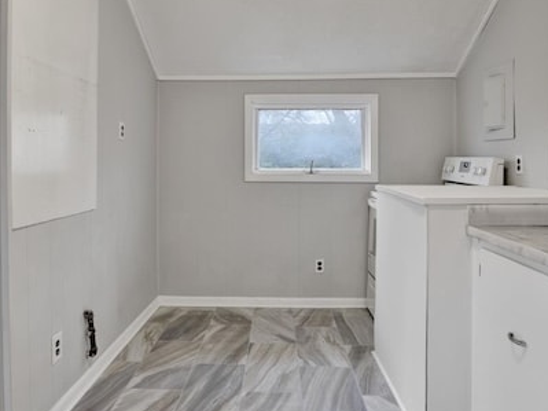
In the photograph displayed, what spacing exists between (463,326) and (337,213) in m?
2.10

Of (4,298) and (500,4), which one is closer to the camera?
(4,298)

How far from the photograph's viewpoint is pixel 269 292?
4189 millimetres

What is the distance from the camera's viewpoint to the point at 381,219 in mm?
3047

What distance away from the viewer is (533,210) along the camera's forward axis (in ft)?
6.92

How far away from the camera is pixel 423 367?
7.15 ft

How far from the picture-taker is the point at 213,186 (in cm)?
411

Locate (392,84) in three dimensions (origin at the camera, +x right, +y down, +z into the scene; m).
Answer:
(0.96, -1.00, 4.12)

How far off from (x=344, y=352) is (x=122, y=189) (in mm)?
1776

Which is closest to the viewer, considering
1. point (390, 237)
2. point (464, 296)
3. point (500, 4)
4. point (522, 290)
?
point (522, 290)

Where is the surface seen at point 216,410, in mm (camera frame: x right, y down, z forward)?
(-290, 996, 2439)

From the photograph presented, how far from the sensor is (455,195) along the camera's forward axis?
216cm

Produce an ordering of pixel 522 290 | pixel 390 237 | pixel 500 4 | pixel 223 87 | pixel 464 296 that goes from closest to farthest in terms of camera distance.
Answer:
pixel 522 290, pixel 464 296, pixel 390 237, pixel 500 4, pixel 223 87

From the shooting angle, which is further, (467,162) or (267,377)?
(467,162)

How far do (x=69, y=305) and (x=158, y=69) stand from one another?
2.24 m

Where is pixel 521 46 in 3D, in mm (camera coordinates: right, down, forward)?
(1454, -954, 3047)

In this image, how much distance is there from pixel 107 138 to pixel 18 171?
105cm

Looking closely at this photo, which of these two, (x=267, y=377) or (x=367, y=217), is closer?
(x=267, y=377)

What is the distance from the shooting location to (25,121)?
1868mm

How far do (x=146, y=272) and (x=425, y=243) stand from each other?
2.34 metres

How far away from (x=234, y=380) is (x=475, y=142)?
242 centimetres

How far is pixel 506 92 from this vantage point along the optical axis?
10.6ft

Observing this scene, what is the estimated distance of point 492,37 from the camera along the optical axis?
3448 millimetres
